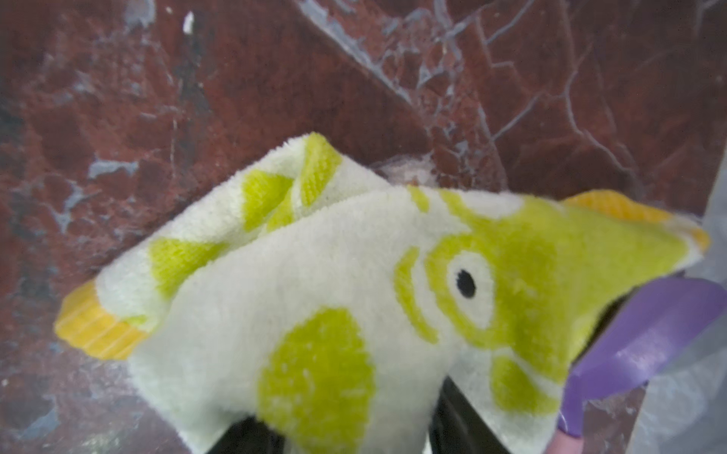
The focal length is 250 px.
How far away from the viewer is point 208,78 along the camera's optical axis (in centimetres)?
8.2

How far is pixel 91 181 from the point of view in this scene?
0.083m

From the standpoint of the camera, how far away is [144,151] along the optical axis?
84 millimetres

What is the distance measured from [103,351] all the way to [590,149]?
0.673 feet

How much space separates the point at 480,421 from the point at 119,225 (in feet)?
0.413

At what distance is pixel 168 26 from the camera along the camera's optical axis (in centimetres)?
7.7

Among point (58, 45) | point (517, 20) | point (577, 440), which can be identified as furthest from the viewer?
point (577, 440)

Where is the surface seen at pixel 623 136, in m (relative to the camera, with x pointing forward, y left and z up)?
(0.119, -0.126, 0.040)

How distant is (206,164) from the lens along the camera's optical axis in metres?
0.088

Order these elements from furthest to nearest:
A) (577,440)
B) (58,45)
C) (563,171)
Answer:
(577,440)
(563,171)
(58,45)

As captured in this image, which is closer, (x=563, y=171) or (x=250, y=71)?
(x=250, y=71)

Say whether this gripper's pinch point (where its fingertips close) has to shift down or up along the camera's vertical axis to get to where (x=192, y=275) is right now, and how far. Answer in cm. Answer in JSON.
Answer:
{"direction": "up", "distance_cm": 3.7}

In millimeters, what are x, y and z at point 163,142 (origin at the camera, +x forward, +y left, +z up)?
(84, 63, 26)

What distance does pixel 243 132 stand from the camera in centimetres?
8.8

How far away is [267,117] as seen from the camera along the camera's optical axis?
0.289 ft

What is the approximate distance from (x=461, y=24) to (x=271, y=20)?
67 millimetres

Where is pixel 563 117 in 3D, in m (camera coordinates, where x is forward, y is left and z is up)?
(0.111, -0.091, 0.045)

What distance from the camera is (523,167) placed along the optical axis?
11.3 cm

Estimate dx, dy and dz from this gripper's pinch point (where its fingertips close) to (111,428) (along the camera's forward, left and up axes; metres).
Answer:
(0.012, 0.103, -0.028)

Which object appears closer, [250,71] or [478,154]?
[250,71]

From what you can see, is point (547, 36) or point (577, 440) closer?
point (547, 36)

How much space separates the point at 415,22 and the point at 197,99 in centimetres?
7.8

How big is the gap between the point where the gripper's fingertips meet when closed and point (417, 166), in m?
0.079

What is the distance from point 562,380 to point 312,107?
11.9 centimetres

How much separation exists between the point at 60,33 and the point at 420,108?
0.368 ft

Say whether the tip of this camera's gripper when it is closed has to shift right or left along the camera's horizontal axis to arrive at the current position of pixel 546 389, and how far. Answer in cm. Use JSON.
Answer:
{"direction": "right", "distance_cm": 6.0}

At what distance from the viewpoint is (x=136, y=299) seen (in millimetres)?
80
